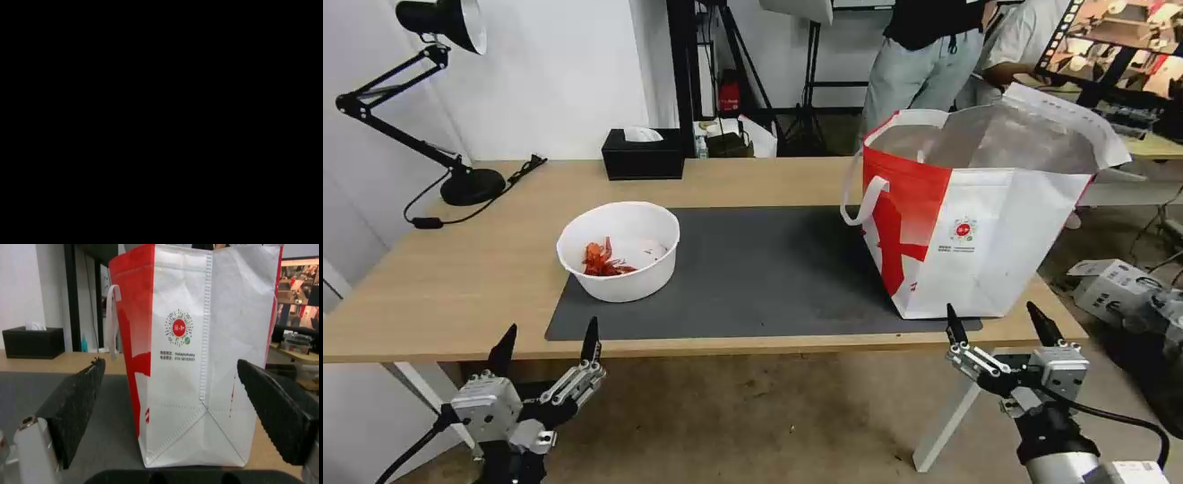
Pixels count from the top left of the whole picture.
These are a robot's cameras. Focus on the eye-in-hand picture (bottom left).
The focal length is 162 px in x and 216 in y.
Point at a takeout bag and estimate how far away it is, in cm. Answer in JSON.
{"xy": [196, 354], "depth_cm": 26.5}
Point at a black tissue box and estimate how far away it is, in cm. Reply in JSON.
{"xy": [33, 342], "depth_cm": 72.2}
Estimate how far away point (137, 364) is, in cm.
28.6
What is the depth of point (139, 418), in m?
0.30
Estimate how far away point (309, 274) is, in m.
1.04
